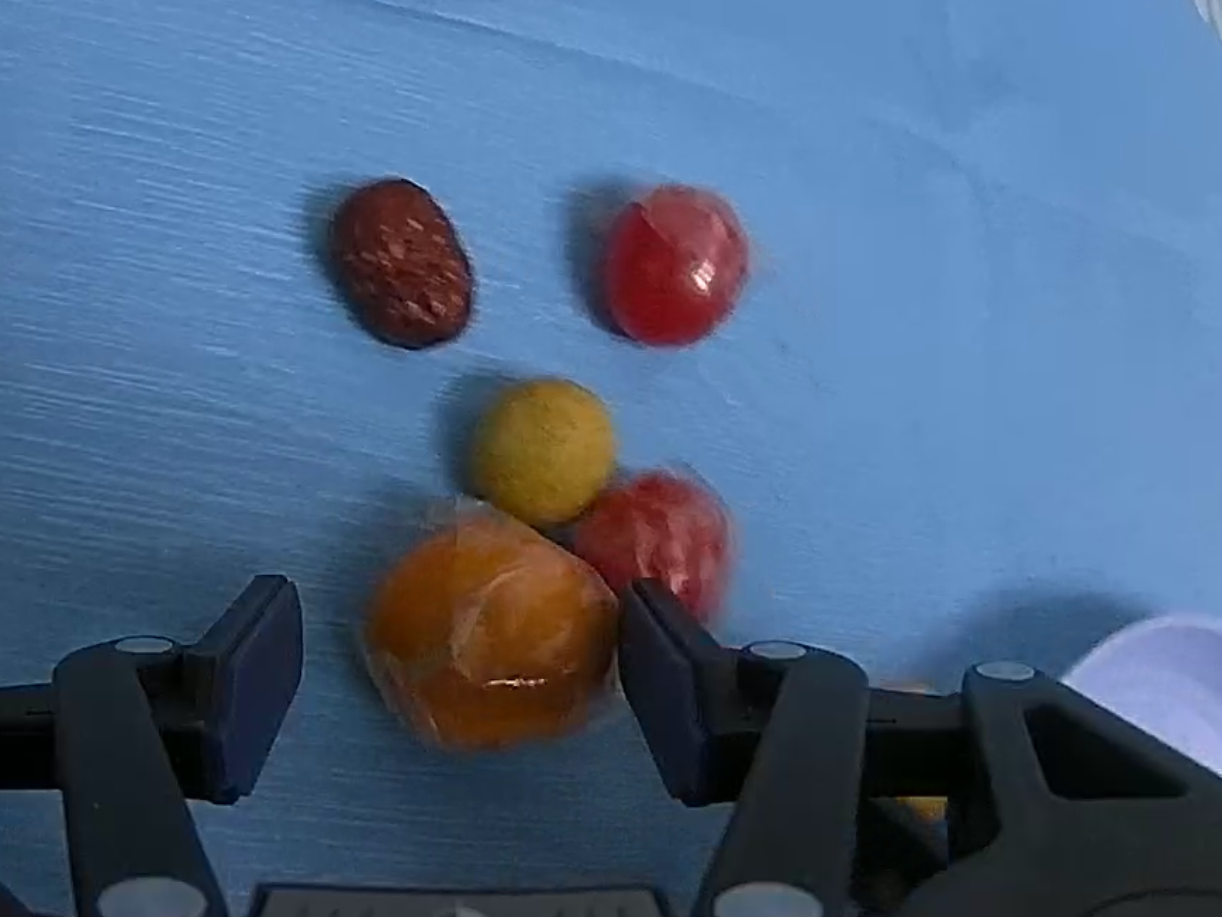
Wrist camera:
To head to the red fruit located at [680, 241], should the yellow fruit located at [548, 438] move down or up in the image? Up
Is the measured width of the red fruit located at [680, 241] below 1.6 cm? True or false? False
